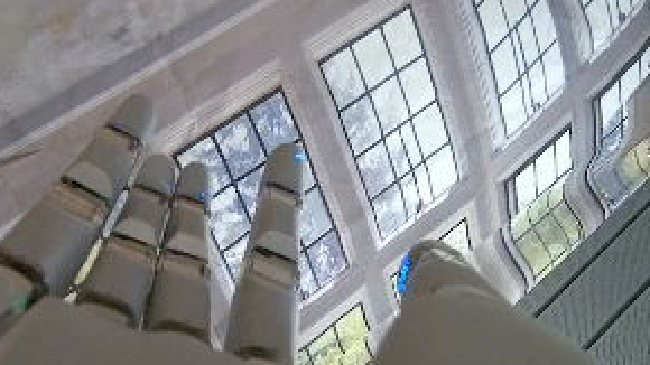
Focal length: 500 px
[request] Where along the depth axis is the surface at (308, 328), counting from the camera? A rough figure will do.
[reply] 74 centimetres.
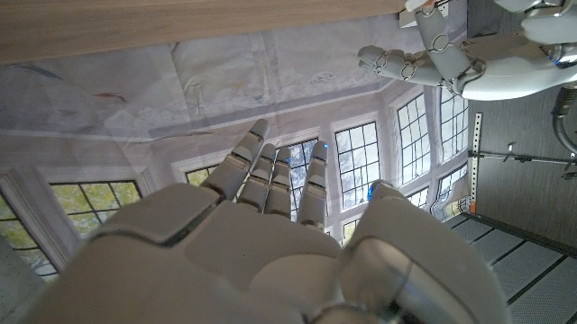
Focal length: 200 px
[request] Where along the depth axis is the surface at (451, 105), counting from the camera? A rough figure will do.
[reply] 83 centimetres.
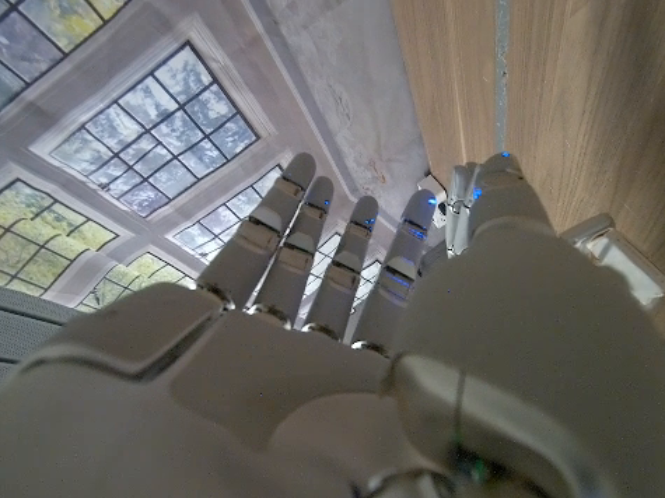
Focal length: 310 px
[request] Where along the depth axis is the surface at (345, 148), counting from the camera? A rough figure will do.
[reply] 68 centimetres.
